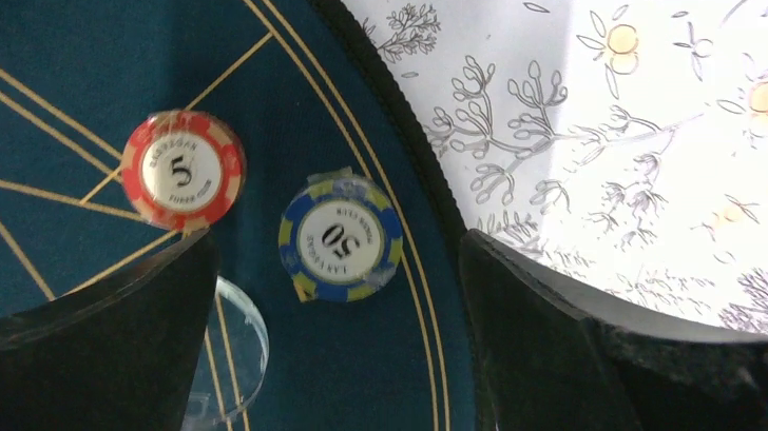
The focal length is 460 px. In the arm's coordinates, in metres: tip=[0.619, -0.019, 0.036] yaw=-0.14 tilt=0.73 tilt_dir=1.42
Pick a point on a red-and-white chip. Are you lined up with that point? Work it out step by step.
Red-and-white chip: pixel (185, 156)
Spot straight below the gripper: (337, 239)
Error right in the picture ≈ -0.050 m
Error up in the picture ≈ 0.027 m
Picture right, in the arm's axes = (cos(yaw), sin(yaw)) = (cos(-0.14), sin(-0.14)) = (0.990, -0.140)
Picture up, in the arm's axes = (-sin(yaw), cos(yaw)) = (0.140, 0.990)
Move = error right × picture right + error up × picture up = -0.050 × (0.990, -0.140) + 0.027 × (0.140, 0.990) = (-0.046, 0.034) m
Goal = tip + move = (0.619, -0.019) + (-0.046, 0.034) = (0.573, 0.015) m
Distance to move = √((-0.046)² + 0.034²) = 0.057 m
Lined up (within 0.02 m)? 0.057 ≥ 0.02, so no
